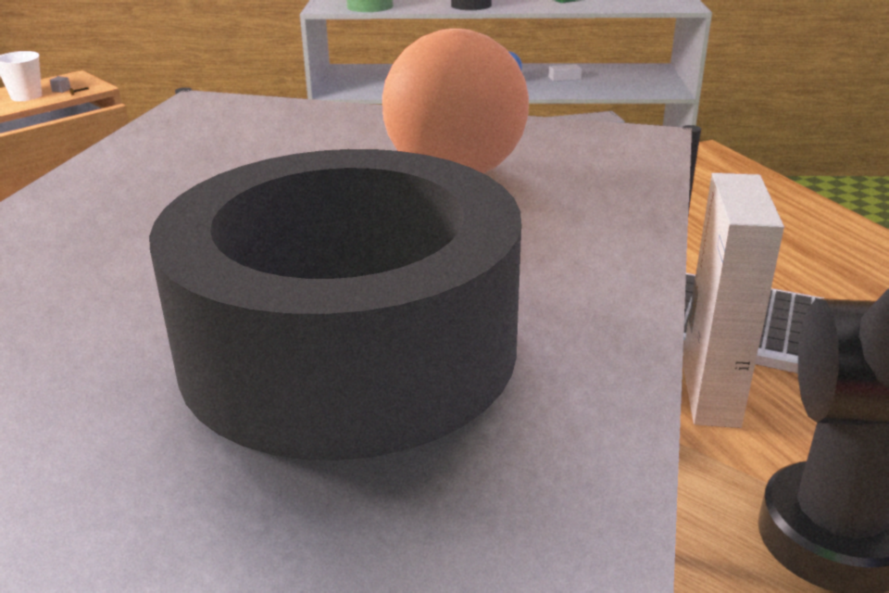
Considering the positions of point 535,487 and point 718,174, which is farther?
point 718,174

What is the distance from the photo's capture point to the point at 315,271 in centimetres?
31.4

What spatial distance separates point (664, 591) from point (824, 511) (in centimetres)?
44.4

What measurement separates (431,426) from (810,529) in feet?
1.464

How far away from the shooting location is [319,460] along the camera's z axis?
0.791ft

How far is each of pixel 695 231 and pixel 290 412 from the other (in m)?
0.897

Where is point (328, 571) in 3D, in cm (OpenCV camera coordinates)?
(-2.8, 6.6, 20.8)

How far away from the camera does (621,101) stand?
1891 mm

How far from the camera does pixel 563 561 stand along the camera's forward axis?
20.9 cm

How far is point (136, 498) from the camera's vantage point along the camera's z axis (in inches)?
9.03

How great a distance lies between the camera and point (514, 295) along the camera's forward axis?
0.258m

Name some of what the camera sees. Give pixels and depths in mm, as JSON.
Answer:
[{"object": "ball", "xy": [457, 99], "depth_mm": 362}]

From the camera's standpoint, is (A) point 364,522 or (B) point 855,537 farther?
(B) point 855,537

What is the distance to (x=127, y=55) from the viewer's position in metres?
3.189

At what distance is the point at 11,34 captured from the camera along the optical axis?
3.161m

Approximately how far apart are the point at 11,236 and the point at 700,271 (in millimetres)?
559

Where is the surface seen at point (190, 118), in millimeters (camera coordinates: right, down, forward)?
(-141, -99, 483)

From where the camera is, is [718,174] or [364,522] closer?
[364,522]
